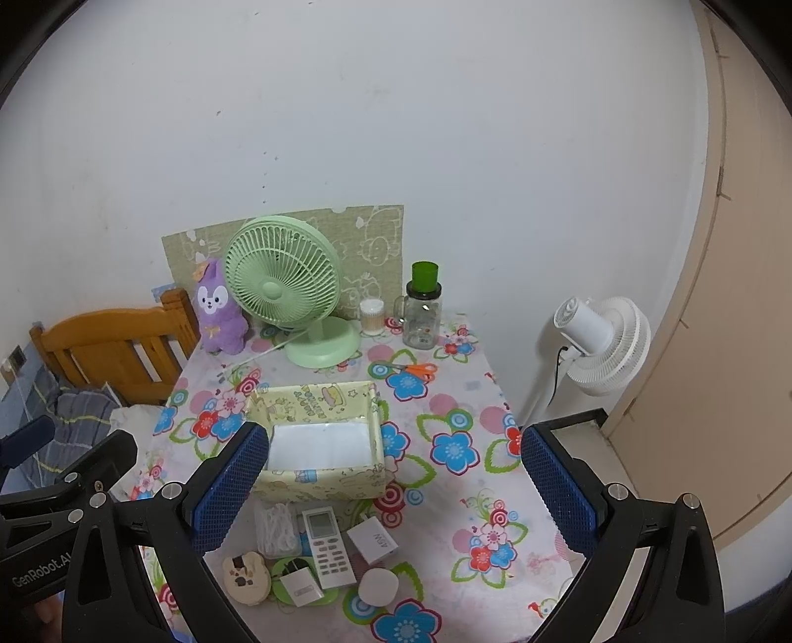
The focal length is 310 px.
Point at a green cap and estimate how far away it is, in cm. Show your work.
Location: (424, 271)
Opposite edges: (424, 293), (425, 261)
Apparent span = sqrt((425 - 424)**2 + (293 - 261)**2) = 32 px
True span ~ 6.3 cm
Distance from the camera = focal length * true span / apparent span = 310 * 6.3 / 32 = 61.0 cm
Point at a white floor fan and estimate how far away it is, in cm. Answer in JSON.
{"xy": [609, 333], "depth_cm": 65.5}
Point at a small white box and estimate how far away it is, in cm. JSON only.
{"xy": [370, 536], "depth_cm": 33.4}
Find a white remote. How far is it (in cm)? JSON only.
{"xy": [334, 570], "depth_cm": 29.2}
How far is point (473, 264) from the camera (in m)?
0.725
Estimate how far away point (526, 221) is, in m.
0.664
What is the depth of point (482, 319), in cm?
83.0
